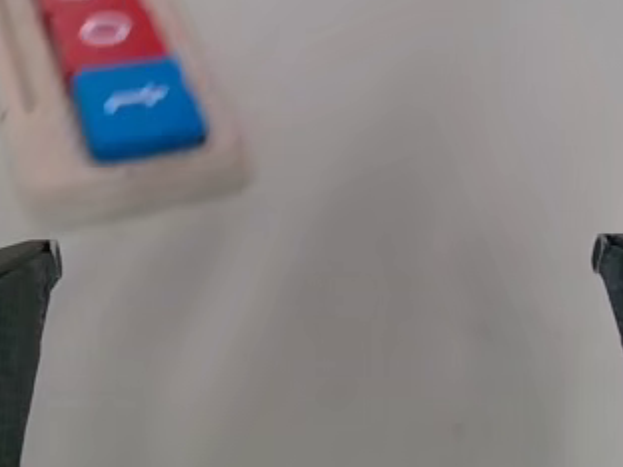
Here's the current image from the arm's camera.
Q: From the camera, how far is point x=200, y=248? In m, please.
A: About 0.201 m
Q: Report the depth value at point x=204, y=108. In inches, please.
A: About 8.7 in
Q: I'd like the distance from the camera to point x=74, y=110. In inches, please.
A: About 8.4 in
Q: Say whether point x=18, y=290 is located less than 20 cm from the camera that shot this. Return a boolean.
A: True
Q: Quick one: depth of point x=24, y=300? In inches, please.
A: About 3.6 in
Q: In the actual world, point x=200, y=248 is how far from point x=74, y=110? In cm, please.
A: About 5.5 cm
